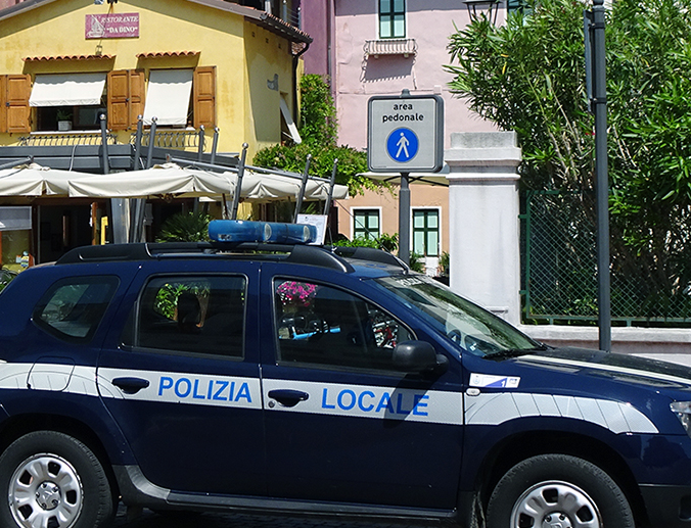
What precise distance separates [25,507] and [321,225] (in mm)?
7602

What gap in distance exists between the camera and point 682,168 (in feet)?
35.5

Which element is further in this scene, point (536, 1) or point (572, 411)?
point (536, 1)

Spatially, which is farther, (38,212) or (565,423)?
(38,212)

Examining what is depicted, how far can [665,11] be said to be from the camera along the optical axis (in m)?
12.2

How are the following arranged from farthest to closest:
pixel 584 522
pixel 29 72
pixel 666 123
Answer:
1. pixel 29 72
2. pixel 666 123
3. pixel 584 522

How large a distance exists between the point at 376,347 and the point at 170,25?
82.5ft

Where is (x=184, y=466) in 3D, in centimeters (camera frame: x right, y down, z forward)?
(-88, 111, 705)

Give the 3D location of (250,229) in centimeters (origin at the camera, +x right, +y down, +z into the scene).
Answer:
(-55, -20, 746)

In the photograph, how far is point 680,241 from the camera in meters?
11.6

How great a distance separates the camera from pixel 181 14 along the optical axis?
3075 cm

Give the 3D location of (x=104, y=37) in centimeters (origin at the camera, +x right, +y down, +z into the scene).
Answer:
(-582, -548, 3121)

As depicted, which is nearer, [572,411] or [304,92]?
[572,411]

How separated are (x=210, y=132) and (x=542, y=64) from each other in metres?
19.1

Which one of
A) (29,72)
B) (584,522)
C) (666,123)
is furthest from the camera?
(29,72)

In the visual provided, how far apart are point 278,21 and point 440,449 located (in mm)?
25605

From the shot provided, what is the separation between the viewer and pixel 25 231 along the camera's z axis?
30024mm

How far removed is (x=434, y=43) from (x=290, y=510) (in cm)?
2848

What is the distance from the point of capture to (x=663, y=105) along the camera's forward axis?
36.4ft

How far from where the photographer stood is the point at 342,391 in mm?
6771

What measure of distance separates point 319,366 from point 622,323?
5381mm

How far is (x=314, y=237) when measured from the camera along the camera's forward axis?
26.4 feet

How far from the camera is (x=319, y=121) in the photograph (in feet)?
114
